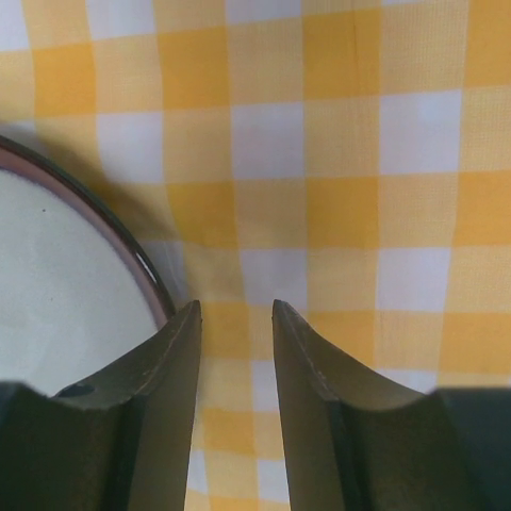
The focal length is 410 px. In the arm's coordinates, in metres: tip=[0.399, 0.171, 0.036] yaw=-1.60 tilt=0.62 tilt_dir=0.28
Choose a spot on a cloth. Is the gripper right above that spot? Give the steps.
Cloth: at (362, 162)
Going straight down, the gripper lands at: (248, 292)
Error right in the image ≈ 0.040 m
Error up in the image ≈ 0.052 m
Image right, in the arm's axes = (cos(yaw), sin(yaw)) = (cos(-1.60), sin(-1.60)) = (-0.029, -1.000)
Image up, in the arm's axes = (-sin(yaw), cos(yaw)) = (1.000, -0.029)
Move = error right × image right + error up × image up = 0.040 × (-0.029, -1.000) + 0.052 × (1.000, -0.029) = (0.051, -0.042) m
Target = tip + move = (0.399, 0.171) + (0.051, -0.042) = (0.450, 0.129) m
Length of the move = √(0.051² + (-0.042)²) = 0.066 m
Lined up (within 0.02 m)? 0.066 ≥ 0.02, so no
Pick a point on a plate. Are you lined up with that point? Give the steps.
Plate: at (27, 284)
Going straight down, the gripper lands at: (248, 292)
Error right in the image ≈ -0.100 m
Error up in the image ≈ -0.003 m
Image right, in the arm's axes = (cos(yaw), sin(yaw)) = (cos(-1.60), sin(-1.60)) = (-0.029, -1.000)
Image up, in the arm's axes = (-sin(yaw), cos(yaw)) = (1.000, -0.029)
Move = error right × image right + error up × image up = -0.100 × (-0.029, -1.000) + (-0.003) × (1.000, -0.029) = (0.000, 0.100) m
Target = tip + move = (0.399, 0.171) + (0.000, 0.100) = (0.399, 0.271) m
Length of the move = √(0.000² + 0.100²) = 0.100 m
Lined up (within 0.02 m)? 0.100 ≥ 0.02, so no
